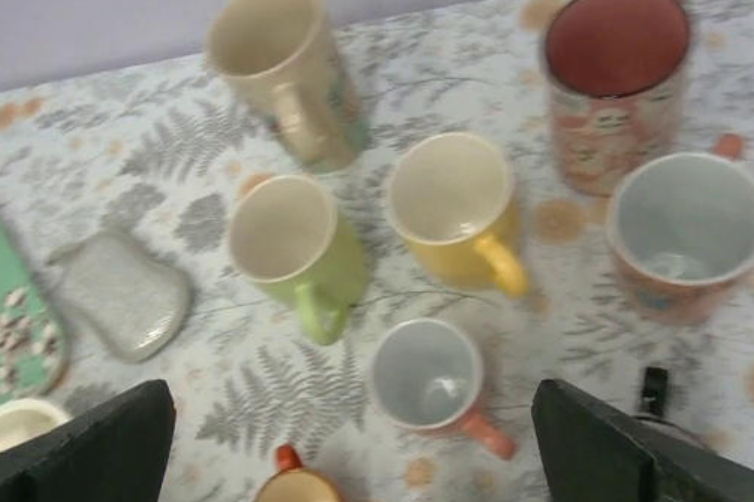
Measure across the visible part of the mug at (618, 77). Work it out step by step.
True size ≈ 7.6 cm
Edge pixels: (548, 83), (685, 72)
Size in pixels = sqrt((685 - 548)^2 + (83 - 72)^2) = 137 px
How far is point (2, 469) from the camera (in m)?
0.091
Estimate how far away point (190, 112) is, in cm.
65.3
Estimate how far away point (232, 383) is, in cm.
52.4
